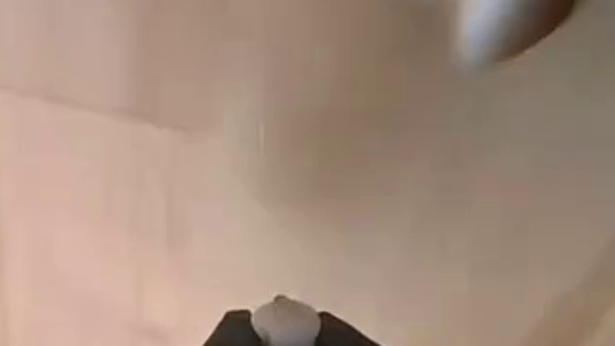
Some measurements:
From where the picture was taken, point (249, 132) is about 124 millimetres away.
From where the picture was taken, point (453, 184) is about 128 millimetres away.
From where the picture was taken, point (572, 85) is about 117 millimetres away.
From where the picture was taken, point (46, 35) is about 114 millimetres away.
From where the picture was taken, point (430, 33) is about 113 millimetres away.
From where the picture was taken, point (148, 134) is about 125 millimetres away.
